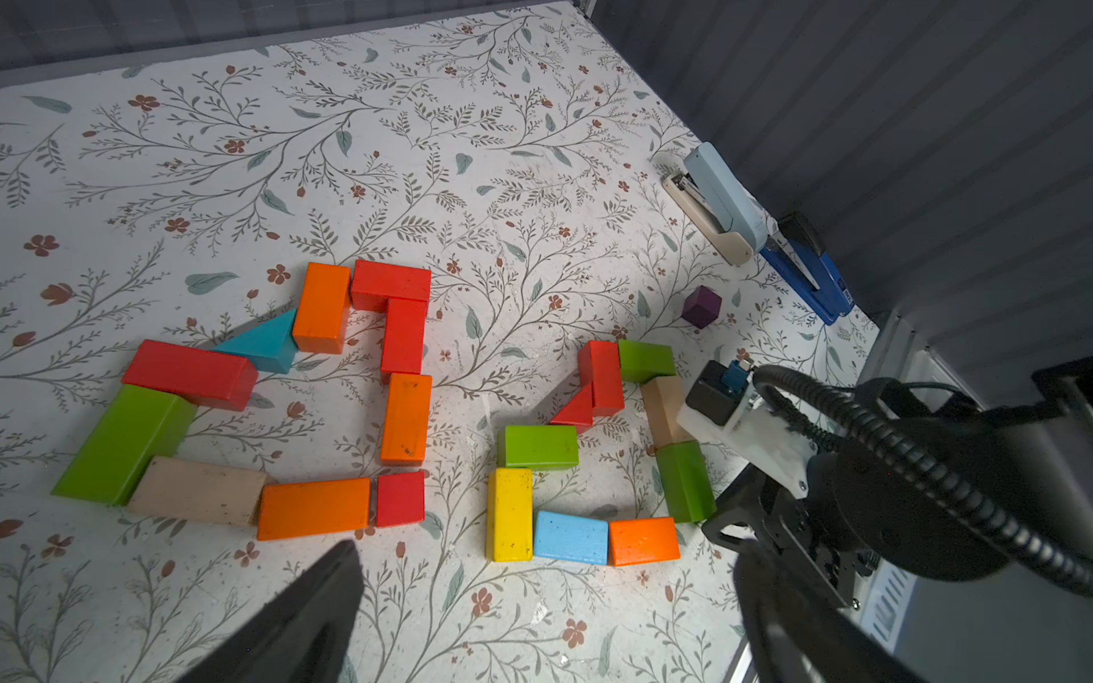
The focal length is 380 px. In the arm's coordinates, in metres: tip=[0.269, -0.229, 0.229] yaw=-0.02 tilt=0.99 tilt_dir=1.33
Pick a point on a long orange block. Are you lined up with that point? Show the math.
Long orange block: pixel (324, 300)
Where the gripper would land if lowered straight down: (451, 558)
Gap right in the image ≈ -0.116 m
Gap up in the image ≈ 0.161 m
Image right, in the arm's axes = (cos(yaw), sin(yaw)) = (cos(-0.02), sin(-0.02)) = (1.000, -0.020)
Image up, in the arm's axes = (-sin(yaw), cos(yaw)) = (0.020, 1.000)
Move = gap right * image right + gap up * image up = -0.116 * (1.000, -0.020) + 0.161 * (0.020, 1.000) = (-0.113, 0.163) m
New position = tip + move = (0.269, -0.229) + (-0.113, 0.163) = (0.156, -0.066) m
Distance to move = sqrt((-0.113)^2 + 0.163^2) = 0.198 m
Lined up (within 0.02 m)? 0.198 >= 0.02, so no
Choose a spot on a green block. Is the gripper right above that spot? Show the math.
Green block: pixel (537, 447)
Where the gripper would land if lowered straight down: (451, 558)
Gap right in the image ≈ 0.054 m
Gap up in the image ≈ 0.071 m
Image right, in the arm's axes = (cos(yaw), sin(yaw)) = (cos(-0.02), sin(-0.02)) = (1.000, -0.020)
Image up, in the arm's axes = (-sin(yaw), cos(yaw)) = (0.020, 1.000)
Move = gap right * image right + gap up * image up = 0.054 * (1.000, -0.020) + 0.071 * (0.020, 1.000) = (0.055, 0.070) m
New position = tip + move = (0.269, -0.229) + (0.055, 0.070) = (0.324, -0.159) m
Distance to move = sqrt(0.055^2 + 0.070^2) = 0.089 m
Lined up (within 0.02 m)? 0.089 >= 0.02, so no
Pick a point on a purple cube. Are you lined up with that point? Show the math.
Purple cube: pixel (703, 302)
Where the gripper would land if lowered straight down: (451, 558)
Gap right in the image ≈ 0.243 m
Gap up in the image ≈ 0.233 m
Image right, in the arm's axes = (cos(yaw), sin(yaw)) = (cos(-0.02), sin(-0.02)) = (1.000, -0.020)
Image up, in the arm's axes = (-sin(yaw), cos(yaw)) = (0.020, 1.000)
Move = gap right * image right + gap up * image up = 0.243 * (1.000, -0.020) + 0.233 * (0.020, 1.000) = (0.248, 0.228) m
New position = tip + move = (0.269, -0.229) + (0.248, 0.228) = (0.517, -0.001) m
Distance to move = sqrt(0.248^2 + 0.228^2) = 0.337 m
Lined up (within 0.02 m)? 0.337 >= 0.02, so no
